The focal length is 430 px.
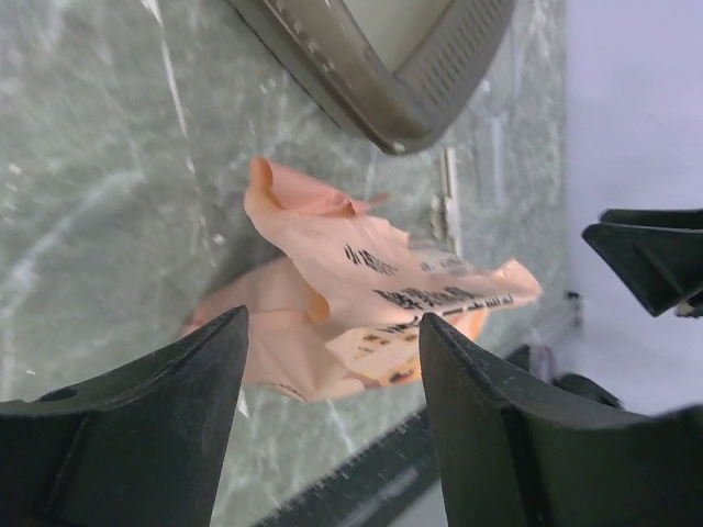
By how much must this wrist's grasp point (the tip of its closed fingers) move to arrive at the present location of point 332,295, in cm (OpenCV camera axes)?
(-0.2, -0.5, 4.2)

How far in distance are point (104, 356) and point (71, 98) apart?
0.163 metres

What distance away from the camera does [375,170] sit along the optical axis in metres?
0.418

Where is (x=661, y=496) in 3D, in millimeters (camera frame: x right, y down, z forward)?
(28, 21, 38)

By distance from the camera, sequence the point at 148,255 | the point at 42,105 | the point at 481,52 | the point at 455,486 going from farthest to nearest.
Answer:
1. the point at 481,52
2. the point at 148,255
3. the point at 42,105
4. the point at 455,486

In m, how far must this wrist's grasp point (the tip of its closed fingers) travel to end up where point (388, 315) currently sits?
0.053

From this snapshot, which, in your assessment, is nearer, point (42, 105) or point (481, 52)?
point (42, 105)

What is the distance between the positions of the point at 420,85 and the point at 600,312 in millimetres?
609

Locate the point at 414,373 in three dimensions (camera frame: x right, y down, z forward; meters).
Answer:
(0.050, 0.083, 0.332)

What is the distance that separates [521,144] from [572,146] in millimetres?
166

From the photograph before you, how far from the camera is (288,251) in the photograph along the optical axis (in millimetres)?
201

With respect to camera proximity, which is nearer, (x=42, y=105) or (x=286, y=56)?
(x=42, y=105)

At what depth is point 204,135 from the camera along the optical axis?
1.010 ft

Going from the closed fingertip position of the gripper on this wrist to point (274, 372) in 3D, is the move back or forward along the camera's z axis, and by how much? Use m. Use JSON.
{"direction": "forward", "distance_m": 0.129}

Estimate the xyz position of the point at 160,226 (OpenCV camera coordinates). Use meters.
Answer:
(-0.131, -0.027, 0.296)

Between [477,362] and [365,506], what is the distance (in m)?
0.438

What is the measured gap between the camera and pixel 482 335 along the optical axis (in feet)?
1.907

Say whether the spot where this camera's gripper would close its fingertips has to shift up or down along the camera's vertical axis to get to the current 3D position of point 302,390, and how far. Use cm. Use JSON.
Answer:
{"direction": "down", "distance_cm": 5.8}

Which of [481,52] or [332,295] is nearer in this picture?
[332,295]

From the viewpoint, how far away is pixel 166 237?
29.9 cm

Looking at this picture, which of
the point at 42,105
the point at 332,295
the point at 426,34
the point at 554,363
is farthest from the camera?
the point at 554,363

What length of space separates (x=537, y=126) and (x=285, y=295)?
0.512 m

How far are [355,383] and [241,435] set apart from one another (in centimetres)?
12.2

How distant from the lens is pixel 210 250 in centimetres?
32.1

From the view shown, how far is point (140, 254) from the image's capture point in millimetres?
290

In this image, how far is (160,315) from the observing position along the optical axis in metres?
0.303

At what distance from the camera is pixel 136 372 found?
88 mm
